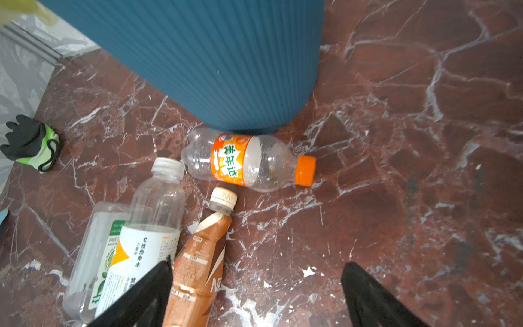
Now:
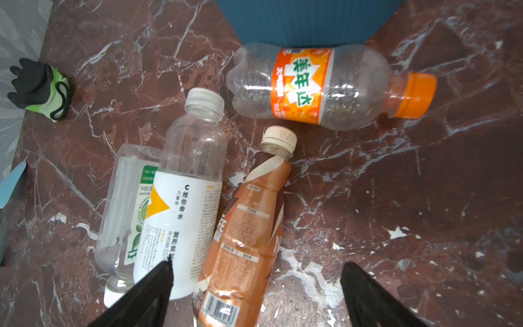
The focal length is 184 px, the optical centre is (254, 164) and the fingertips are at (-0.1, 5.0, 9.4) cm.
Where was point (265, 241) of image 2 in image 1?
[202, 284]
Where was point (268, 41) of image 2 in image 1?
[213, 125]
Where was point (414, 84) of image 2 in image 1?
[301, 164]
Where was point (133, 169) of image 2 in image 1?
[105, 222]
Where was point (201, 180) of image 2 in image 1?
[158, 233]
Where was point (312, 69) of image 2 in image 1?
[235, 153]
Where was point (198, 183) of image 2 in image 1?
[155, 235]
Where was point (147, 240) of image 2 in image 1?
[109, 286]
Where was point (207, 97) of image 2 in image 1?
[169, 164]
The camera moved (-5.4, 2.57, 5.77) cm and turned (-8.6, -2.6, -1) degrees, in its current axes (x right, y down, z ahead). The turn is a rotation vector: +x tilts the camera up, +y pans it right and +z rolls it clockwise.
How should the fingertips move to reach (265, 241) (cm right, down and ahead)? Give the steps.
In image 1: (202, 284)
Lens distortion: small
Corrected for the turn = (202, 284) rotated by (8.6, 2.6, 1) degrees = (213, 246)
Shift in x = 213 - 265 = -52 px
Pixels from centre = 213 - 254 = -41 px
Depth = (focal length × move right - pixels from centre × move ahead) / shift = (184 × (-5.4) - (-41) × 5.77) / (-52) = (-993.6 - (-236.57)) / (-52) = -757.03 / (-52) = 14.6 cm
Right of the camera ≈ 0.8 cm
Down from the camera ≈ 5.7 cm
From the fingertips = (right, down, depth) - fingertips = (0.8, 5.7, 14.6) - (-0.1, 5.0, 9.4) = (0.9, 0.7, 5.2) cm
Would closing now pinch that exact spot? no
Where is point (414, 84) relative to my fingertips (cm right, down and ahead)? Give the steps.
In image 1: (301, 164)
Lens distortion: small
Corrected for the turn = (301, 164) rotated by (8.6, 2.6, 1) degrees = (311, 137)
Shift in x = 311 - 414 = -103 px
Pixels from centre = 311 - 254 = 57 px
Depth = (focal length × move right - pixels from centre × move ahead) / shift = (184 × (-5.4) - 57 × 5.77) / (-103) = (-993.6 - 328.89) / (-103) = -1322.49 / (-103) = 12.8 cm
Right of the camera ≈ 11.1 cm
Down from the camera ≈ -5.2 cm
From the fingertips = (right, down, depth) - fingertips = (11.1, -5.2, 12.8) - (-0.1, 5.0, 9.4) = (11.2, -10.2, 3.4) cm
Would closing now pinch that exact spot? no
